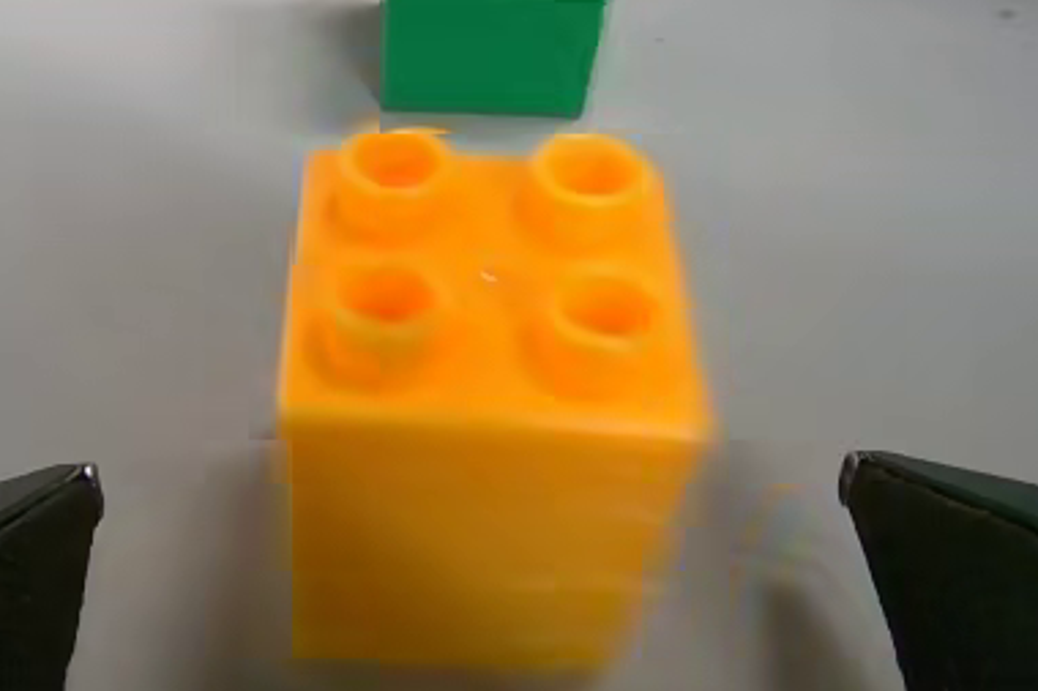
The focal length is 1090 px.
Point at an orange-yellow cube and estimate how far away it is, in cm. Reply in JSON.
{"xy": [498, 424], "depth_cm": 8.0}
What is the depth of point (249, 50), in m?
0.173
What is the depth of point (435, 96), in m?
0.158
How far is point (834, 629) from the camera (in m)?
0.107
